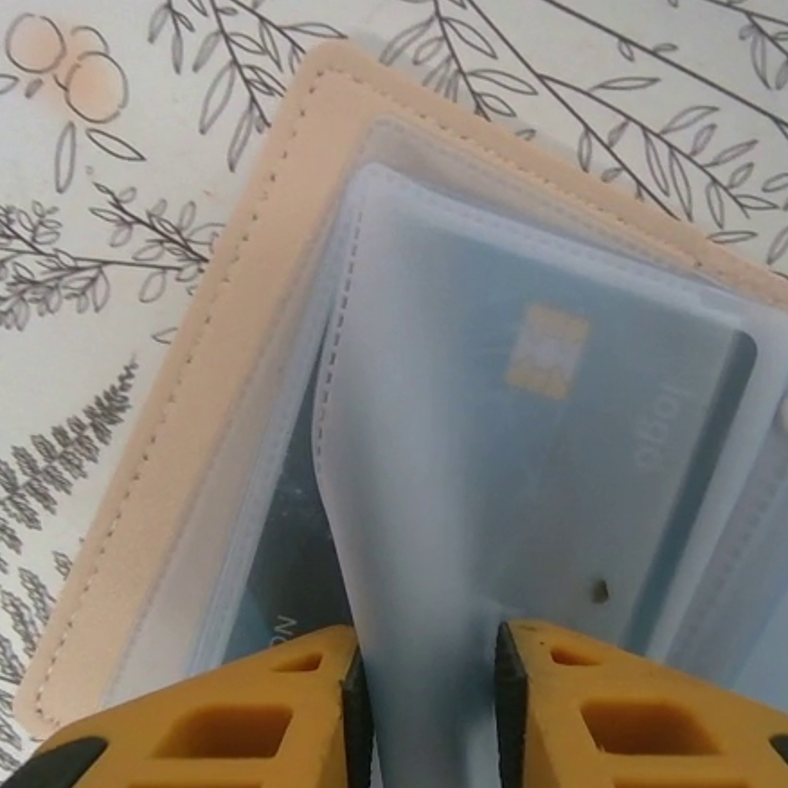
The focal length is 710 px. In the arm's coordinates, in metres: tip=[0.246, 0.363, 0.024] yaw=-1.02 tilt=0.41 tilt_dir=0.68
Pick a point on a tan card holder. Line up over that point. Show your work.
Tan card holder: at (209, 340)
Where the gripper would land: (438, 644)
Error right in the picture ≈ -0.034 m
Error up in the picture ≈ 0.043 m
Picture right, in the arm's axes = (cos(yaw), sin(yaw)) = (cos(-1.02), sin(-1.02)) = (0.523, -0.852)
Picture up, in the arm's axes = (-sin(yaw), cos(yaw)) = (0.852, 0.523)
Move = error right · picture right + error up · picture up = -0.034 · (0.523, -0.852) + 0.043 · (0.852, 0.523) = (0.019, 0.051) m
Goal = tip + move = (0.246, 0.363) + (0.019, 0.051) = (0.265, 0.414) m
Distance to move = √(0.019² + 0.051²) = 0.054 m
Lined up to begin with (within 0.02 m)? 0.054 ≥ 0.02, so no
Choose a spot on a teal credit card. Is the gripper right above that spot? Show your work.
Teal credit card: at (619, 430)
Where the gripper would land: (438, 644)
Error right in the picture ≈ 0.025 m
Error up in the picture ≈ 0.029 m
Picture right, in the arm's axes = (cos(yaw), sin(yaw)) = (cos(-1.02), sin(-1.02)) = (0.523, -0.852)
Picture up, in the arm's axes = (-sin(yaw), cos(yaw)) = (0.852, 0.523)
Move = error right · picture right + error up · picture up = 0.025 · (0.523, -0.852) + 0.029 · (0.852, 0.523) = (0.038, -0.006) m
Goal = tip + move = (0.246, 0.363) + (0.038, -0.006) = (0.284, 0.357) m
Distance to move = √(0.038² + (-0.006)²) = 0.038 m
Lined up (within 0.02 m)? 0.038 ≥ 0.02, so no
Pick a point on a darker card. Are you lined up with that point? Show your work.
Darker card: at (281, 592)
Where the gripper would land: (438, 644)
Error right in the picture ≈ -0.024 m
Error up in the picture ≈ 0.005 m
Picture right, in the arm's axes = (cos(yaw), sin(yaw)) = (cos(-1.02), sin(-1.02)) = (0.523, -0.852)
Picture up, in the arm's axes = (-sin(yaw), cos(yaw)) = (0.852, 0.523)
Move = error right · picture right + error up · picture up = -0.024 · (0.523, -0.852) + 0.005 · (0.852, 0.523) = (-0.008, 0.023) m
Goal = tip + move = (0.246, 0.363) + (-0.008, 0.023) = (0.238, 0.386) m
Distance to move = √((-0.008)² + 0.023²) = 0.024 m
Lined up (within 0.02 m)? 0.024 ≥ 0.02, so no
